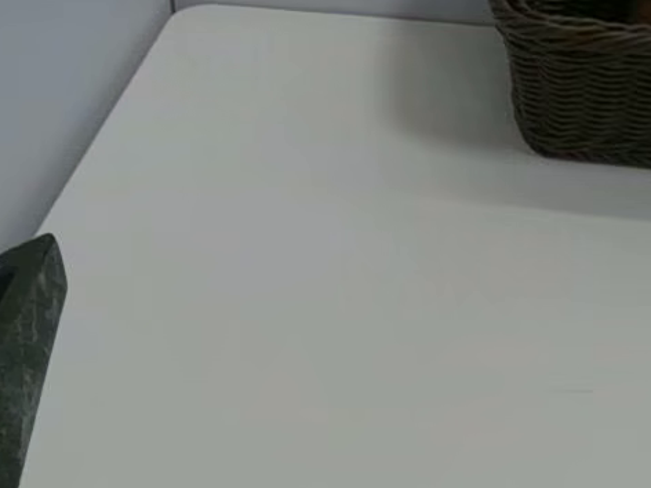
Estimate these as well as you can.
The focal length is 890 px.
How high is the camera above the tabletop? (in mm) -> 301 millimetres
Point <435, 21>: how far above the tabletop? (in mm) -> 0 millimetres
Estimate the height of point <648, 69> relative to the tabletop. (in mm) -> 77 millimetres
